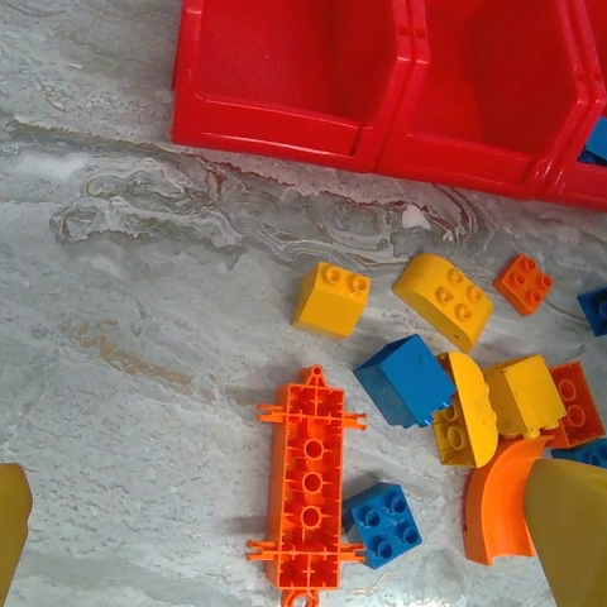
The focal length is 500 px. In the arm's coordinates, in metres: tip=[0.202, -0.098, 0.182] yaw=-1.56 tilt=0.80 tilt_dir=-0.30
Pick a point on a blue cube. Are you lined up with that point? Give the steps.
Blue cube: at (378, 517)
Where the gripper would land, going straight down: (174, 473)
Error right in the picture ≈ 0.102 m
Error up in the picture ≈ -0.022 m
Picture right, in the arm's axes = (cos(yaw), sin(yaw)) = (cos(-1.56), sin(-1.56)) = (0.011, -1.000)
Picture up, in the arm's axes = (-sin(yaw), cos(yaw)) = (1.000, 0.011)
Move = error right * picture right + error up * picture up = 0.102 * (0.011, -1.000) + (-0.022) * (1.000, 0.011) = (-0.021, -0.102) m
Goal = tip + move = (0.202, -0.098) + (-0.021, -0.102) = (0.181, -0.200) m
Length of the move = sqrt((-0.021)^2 + (-0.102)^2) = 0.104 m
Lined up (within 0.02 m)? 0.104 >= 0.02, so no
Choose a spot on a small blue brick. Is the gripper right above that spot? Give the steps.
Small blue brick: at (406, 382)
Where the gripper would land, going straight down: (174, 473)
Error right in the picture ≈ 0.118 m
Error up in the picture ≈ 0.046 m
Picture right, in the arm's axes = (cos(yaw), sin(yaw)) = (cos(-1.56), sin(-1.56)) = (0.011, -1.000)
Picture up, in the arm's axes = (-sin(yaw), cos(yaw)) = (1.000, 0.011)
Move = error right * picture right + error up * picture up = 0.118 * (0.011, -1.000) + 0.046 * (1.000, 0.011) = (0.047, -0.117) m
Goal = tip + move = (0.202, -0.098) + (0.047, -0.117) = (0.249, -0.215) m
Length of the move = sqrt(0.047^2 + (-0.117)^2) = 0.126 m
Lined up (within 0.02 m)? 0.126 >= 0.02, so no
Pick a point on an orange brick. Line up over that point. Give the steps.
Orange brick: at (524, 285)
Where the gripper would land, going straight down: (174, 473)
Error right in the picture ≈ 0.223 m
Error up in the picture ≈ 0.118 m
Picture right, in the arm's axes = (cos(yaw), sin(yaw)) = (cos(-1.56), sin(-1.56)) = (0.011, -1.000)
Picture up, in the arm's axes = (-sin(yaw), cos(yaw)) = (1.000, 0.011)
Move = error right * picture right + error up * picture up = 0.223 * (0.011, -1.000) + 0.118 * (1.000, 0.011) = (0.120, -0.222) m
Goal = tip + move = (0.202, -0.098) + (0.120, -0.222) = (0.322, -0.320) m
Length of the move = sqrt(0.120^2 + (-0.222)^2) = 0.252 m
Already lined up (within 0.02 m)? 0.252 >= 0.02, so no
